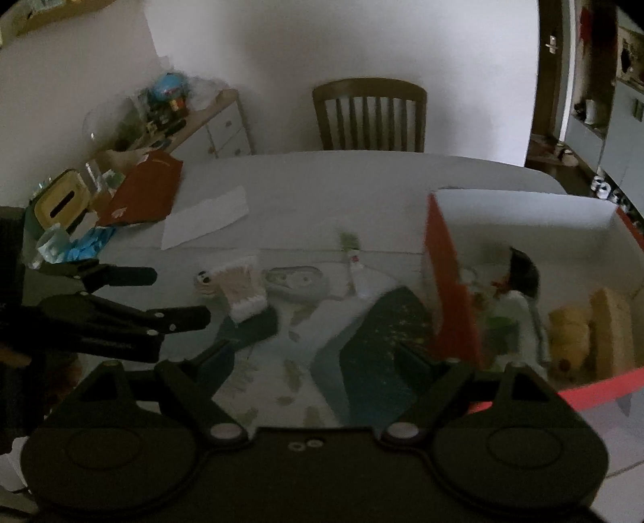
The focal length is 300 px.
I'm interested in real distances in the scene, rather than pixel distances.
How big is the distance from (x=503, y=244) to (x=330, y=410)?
0.859ft

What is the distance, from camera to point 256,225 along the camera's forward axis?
44.7cm

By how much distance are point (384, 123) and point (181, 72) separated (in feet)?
3.04

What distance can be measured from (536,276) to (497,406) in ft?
0.85

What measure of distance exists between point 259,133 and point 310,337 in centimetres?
118.5

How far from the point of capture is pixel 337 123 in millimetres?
1121

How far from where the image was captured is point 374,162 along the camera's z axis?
0.53 metres

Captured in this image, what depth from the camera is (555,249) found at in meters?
0.29

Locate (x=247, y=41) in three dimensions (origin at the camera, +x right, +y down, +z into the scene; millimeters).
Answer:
(-269, -928, 903)

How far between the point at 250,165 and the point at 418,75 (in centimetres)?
81.3

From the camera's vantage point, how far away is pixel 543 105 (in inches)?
72.54

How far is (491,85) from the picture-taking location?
33.39 inches

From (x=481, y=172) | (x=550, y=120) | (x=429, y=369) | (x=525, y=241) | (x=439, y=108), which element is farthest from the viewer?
(x=550, y=120)

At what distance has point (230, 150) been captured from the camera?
1.09m

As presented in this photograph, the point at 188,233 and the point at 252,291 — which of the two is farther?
the point at 188,233

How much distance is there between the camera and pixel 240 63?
0.98 m

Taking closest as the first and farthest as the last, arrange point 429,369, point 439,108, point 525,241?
point 429,369
point 525,241
point 439,108

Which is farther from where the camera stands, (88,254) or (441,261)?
(88,254)

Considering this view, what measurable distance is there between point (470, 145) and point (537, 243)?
1017 millimetres

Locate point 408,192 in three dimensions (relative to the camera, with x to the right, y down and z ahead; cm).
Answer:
(14.9, -13.3, 45.1)

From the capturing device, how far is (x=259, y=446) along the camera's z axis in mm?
52

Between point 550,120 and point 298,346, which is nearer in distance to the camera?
point 298,346

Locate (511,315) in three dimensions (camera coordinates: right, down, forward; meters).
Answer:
(0.179, 0.037, 0.231)
